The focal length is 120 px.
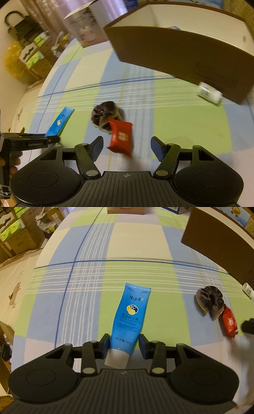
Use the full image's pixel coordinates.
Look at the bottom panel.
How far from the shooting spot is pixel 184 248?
0.830 ft

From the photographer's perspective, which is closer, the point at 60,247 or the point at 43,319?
the point at 43,319

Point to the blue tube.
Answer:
(129, 317)

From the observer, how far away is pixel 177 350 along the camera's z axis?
8.5 cm

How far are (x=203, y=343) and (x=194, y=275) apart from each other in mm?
144

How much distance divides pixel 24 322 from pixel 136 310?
22.3cm

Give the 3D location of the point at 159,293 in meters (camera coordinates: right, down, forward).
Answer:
(0.064, -0.026, 0.203)

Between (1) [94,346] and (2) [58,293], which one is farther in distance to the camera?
(2) [58,293]

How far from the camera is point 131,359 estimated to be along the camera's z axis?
0.156 metres

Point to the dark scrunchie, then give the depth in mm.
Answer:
[209,301], 165 mm

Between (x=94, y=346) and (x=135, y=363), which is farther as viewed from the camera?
(x=135, y=363)

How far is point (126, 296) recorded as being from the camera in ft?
0.583

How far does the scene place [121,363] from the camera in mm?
142

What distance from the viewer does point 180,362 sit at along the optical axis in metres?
0.069

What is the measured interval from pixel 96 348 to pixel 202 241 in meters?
0.327

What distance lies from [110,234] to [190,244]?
21.7 centimetres

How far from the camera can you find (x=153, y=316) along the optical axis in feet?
0.610

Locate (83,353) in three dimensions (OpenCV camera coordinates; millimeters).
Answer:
(-31, 33, 81)

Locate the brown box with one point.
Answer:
(222, 243)

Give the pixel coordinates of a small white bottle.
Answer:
(247, 290)

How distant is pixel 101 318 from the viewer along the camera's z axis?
0.185 meters

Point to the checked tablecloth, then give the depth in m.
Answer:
(95,296), 0.201 m
